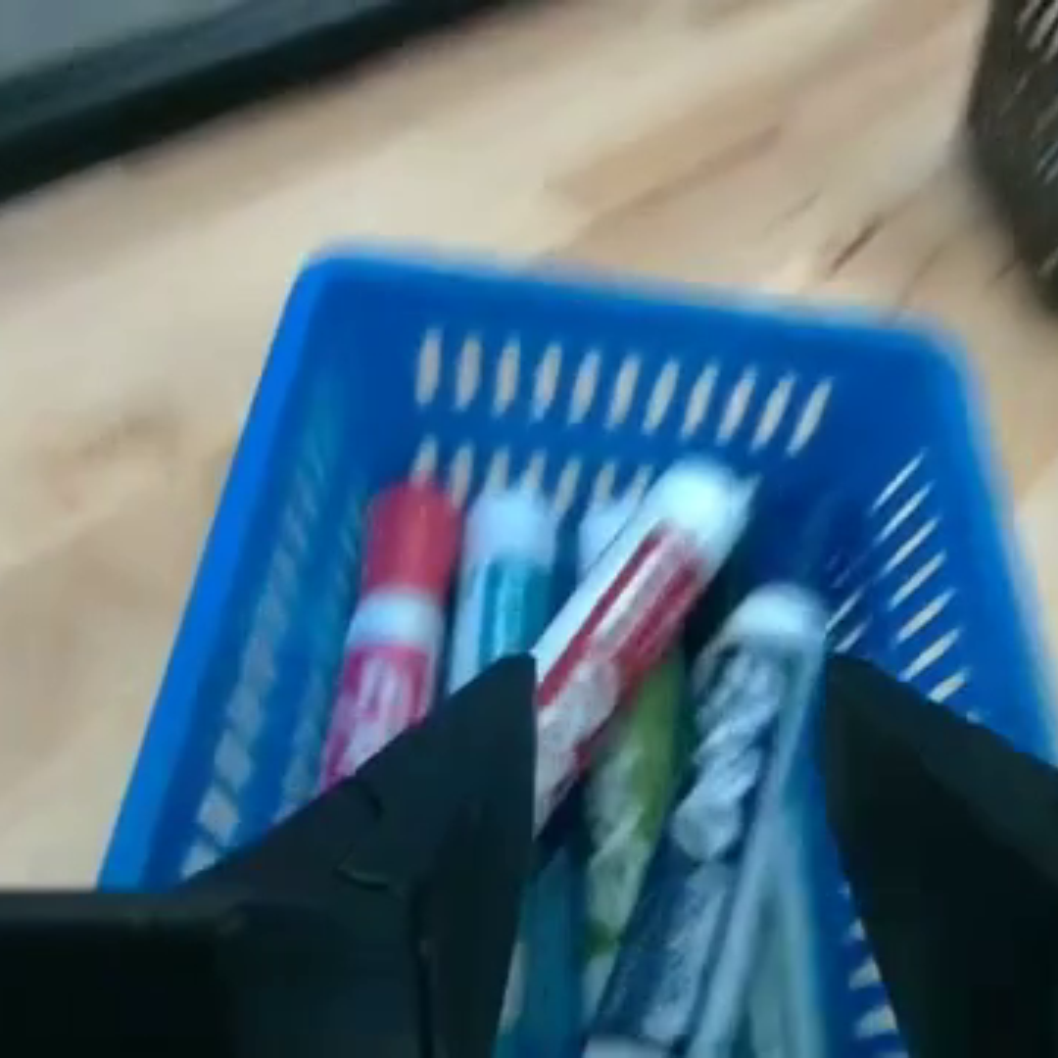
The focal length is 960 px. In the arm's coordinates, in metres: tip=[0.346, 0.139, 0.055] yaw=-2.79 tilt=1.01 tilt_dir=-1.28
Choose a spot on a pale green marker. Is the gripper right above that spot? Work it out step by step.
Pale green marker: pixel (639, 762)
Where the gripper would land: (639, 828)
Gap right in the picture ≈ 0.000 m
Gap up in the picture ≈ 0.009 m
Picture right, in the arm's axes = (cos(yaw), sin(yaw)) = (cos(-2.79), sin(-2.79)) = (-0.939, -0.344)
Picture up, in the arm's axes = (-sin(yaw), cos(yaw)) = (0.344, -0.939)
Move = gap right * picture right + gap up * picture up = 0.000 * (-0.939, -0.344) + 0.009 * (0.344, -0.939) = (0.003, -0.008) m
Goal = tip + move = (0.346, 0.139) + (0.003, -0.008) = (0.349, 0.131) m
Distance to move = sqrt(0.003^2 + (-0.008)^2) = 0.009 m
Lined up (within 0.02 m)? 0.009 < 0.02, so yes
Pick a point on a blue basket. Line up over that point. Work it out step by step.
Blue basket: pixel (462, 371)
Where the gripper would land: (639, 828)
Gap right in the picture ≈ -0.033 m
Gap up in the picture ≈ 0.077 m
Picture right, in the arm's axes = (cos(yaw), sin(yaw)) = (cos(-2.79), sin(-2.79)) = (-0.939, -0.344)
Picture up, in the arm's axes = (-sin(yaw), cos(yaw)) = (0.344, -0.939)
Move = gap right * picture right + gap up * picture up = -0.033 * (-0.939, -0.344) + 0.077 * (0.344, -0.939) = (0.057, -0.061) m
Goal = tip + move = (0.346, 0.139) + (0.057, -0.061) = (0.403, 0.078) m
Distance to move = sqrt(0.057^2 + (-0.061)^2) = 0.083 m
Already lined up (within 0.02 m)? 0.083 >= 0.02, so no
